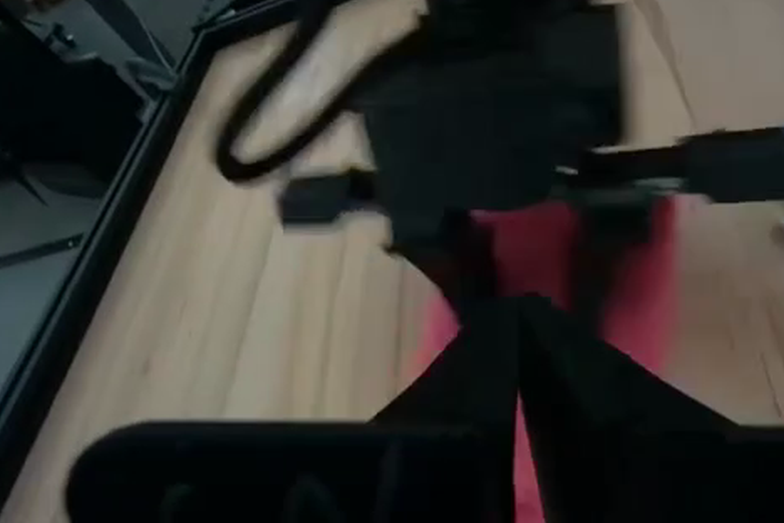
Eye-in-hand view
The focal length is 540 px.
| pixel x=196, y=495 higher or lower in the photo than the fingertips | Lower |
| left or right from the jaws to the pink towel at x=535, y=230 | Right |
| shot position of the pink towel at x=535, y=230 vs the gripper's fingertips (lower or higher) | Higher |
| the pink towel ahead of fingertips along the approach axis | 6 in |
